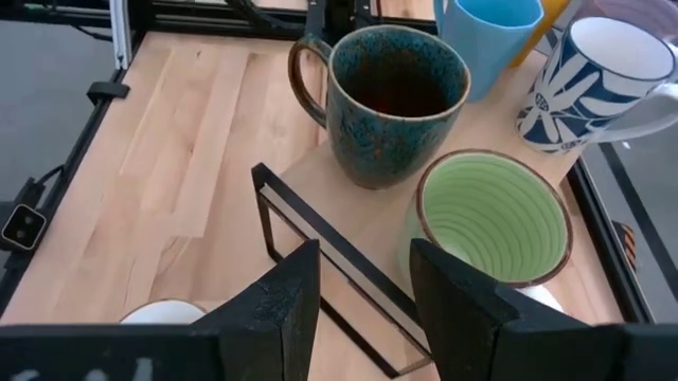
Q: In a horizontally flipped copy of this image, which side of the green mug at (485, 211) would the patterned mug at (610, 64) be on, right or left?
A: Left
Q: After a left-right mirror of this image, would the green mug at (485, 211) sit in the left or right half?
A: Left
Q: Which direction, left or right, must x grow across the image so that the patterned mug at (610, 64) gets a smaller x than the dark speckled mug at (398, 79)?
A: Left
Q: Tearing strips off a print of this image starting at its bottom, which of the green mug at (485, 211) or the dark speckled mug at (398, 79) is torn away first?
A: The green mug
